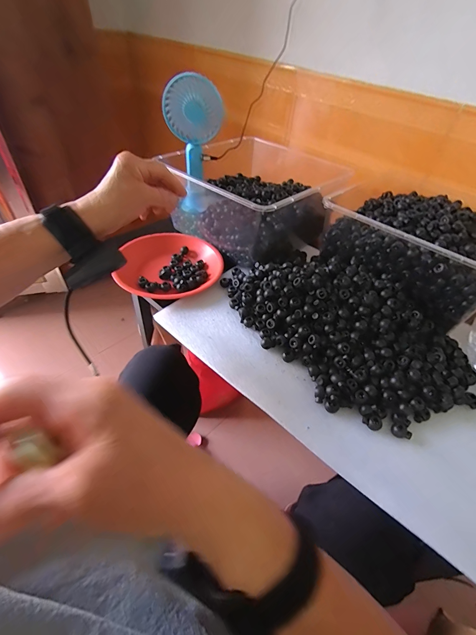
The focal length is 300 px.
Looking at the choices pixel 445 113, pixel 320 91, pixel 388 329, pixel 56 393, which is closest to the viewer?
pixel 56 393

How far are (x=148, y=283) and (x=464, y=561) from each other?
1.744ft

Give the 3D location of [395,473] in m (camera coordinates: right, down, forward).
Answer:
(0.179, 0.178, 0.346)

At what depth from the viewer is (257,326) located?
0.48m

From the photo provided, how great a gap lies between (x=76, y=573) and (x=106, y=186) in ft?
1.19

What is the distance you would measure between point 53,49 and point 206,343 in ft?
3.81

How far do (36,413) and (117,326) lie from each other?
1356 millimetres

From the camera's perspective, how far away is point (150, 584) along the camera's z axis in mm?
223

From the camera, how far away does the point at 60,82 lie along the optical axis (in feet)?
3.50

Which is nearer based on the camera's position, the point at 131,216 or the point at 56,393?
the point at 56,393

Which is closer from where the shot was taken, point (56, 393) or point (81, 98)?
point (56, 393)

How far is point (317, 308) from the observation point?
1.487ft

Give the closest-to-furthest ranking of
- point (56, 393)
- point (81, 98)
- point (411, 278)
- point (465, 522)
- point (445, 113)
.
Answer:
point (56, 393) → point (465, 522) → point (411, 278) → point (445, 113) → point (81, 98)

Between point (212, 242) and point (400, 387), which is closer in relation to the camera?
point (400, 387)

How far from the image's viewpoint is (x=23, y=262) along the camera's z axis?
0.33 metres

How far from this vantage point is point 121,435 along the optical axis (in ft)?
0.48

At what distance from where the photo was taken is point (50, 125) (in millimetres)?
1171

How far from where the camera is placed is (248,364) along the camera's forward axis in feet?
1.42

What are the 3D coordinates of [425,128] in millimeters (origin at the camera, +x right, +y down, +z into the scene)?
(464, -469, 752)

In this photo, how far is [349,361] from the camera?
0.41 meters

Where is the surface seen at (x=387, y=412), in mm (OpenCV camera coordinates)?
(191, 121, 387)

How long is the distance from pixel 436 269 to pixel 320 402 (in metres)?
0.26

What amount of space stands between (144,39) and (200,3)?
0.58 meters
